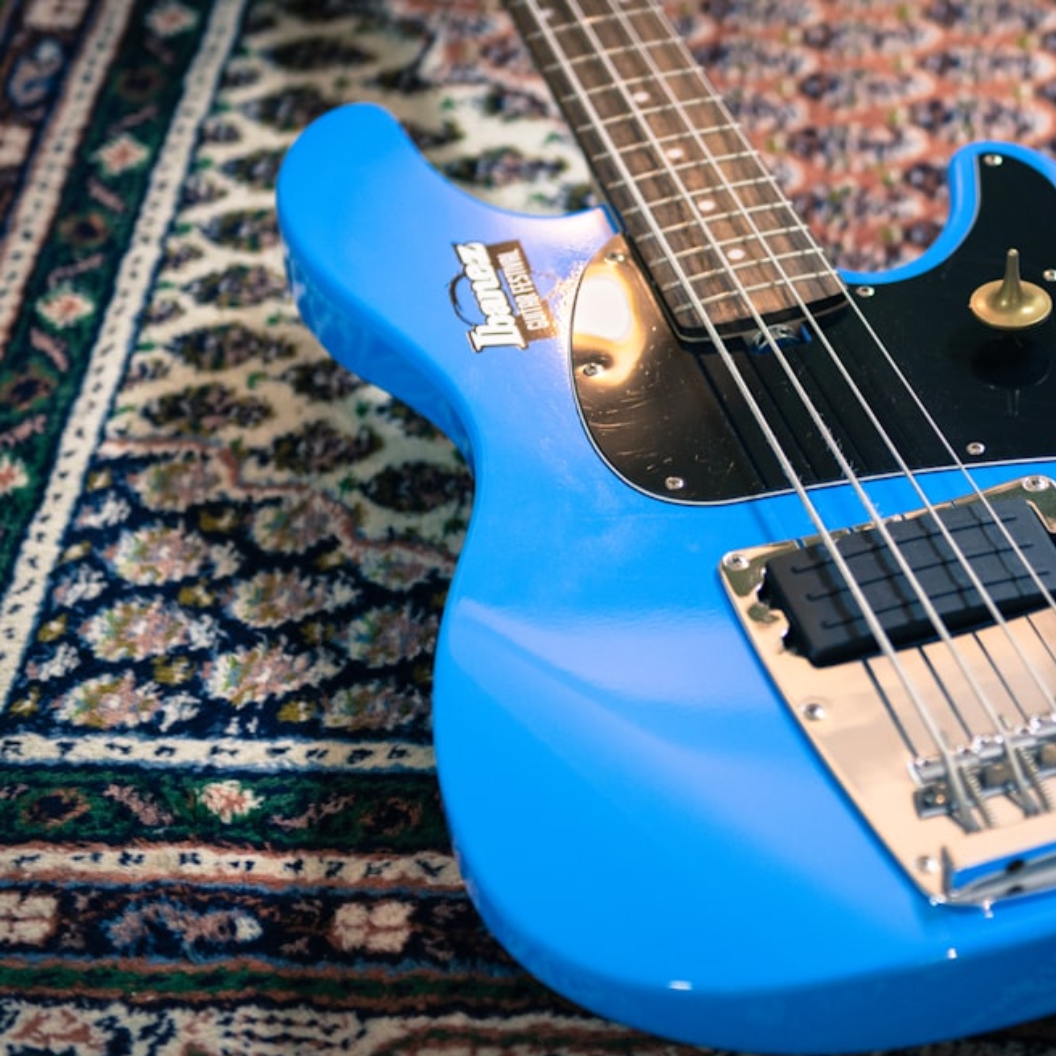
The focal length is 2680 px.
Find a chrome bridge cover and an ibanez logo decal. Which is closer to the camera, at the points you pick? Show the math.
Chrome bridge cover: at (1010, 728), depth ~ 69.8 cm
Ibanez logo decal: at (499, 296), depth ~ 84.1 cm
Compare the depths: 69.8 < 84.1
Answer: chrome bridge cover
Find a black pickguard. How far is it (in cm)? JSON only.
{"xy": [931, 351], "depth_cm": 81.4}
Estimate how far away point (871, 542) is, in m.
0.745
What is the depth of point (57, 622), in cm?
87.6
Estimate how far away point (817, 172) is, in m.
1.051
